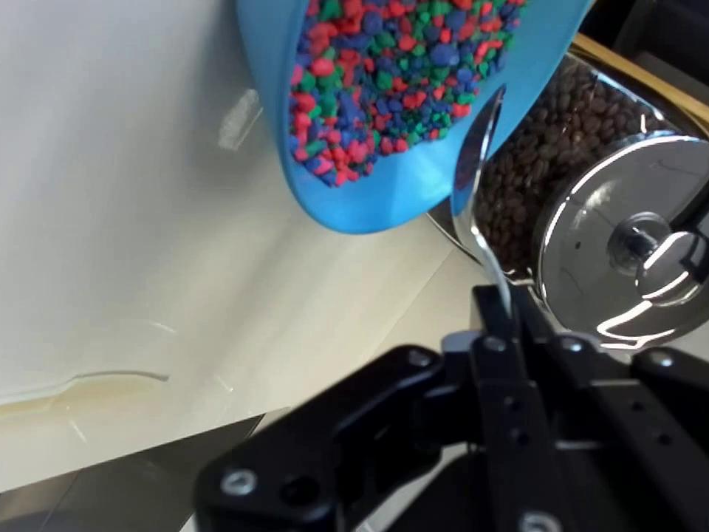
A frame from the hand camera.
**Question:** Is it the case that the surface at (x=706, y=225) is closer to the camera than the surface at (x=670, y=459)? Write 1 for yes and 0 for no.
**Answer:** 0

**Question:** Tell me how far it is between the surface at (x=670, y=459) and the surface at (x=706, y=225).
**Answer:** ~0.251 m

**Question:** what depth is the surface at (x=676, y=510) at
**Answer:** ~0.069 m

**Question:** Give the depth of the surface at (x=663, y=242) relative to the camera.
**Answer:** ~0.279 m

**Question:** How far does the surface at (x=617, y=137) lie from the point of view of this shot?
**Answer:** ~0.285 m

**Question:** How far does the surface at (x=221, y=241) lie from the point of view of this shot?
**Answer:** ~0.283 m

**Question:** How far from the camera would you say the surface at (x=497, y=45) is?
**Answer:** ~0.253 m

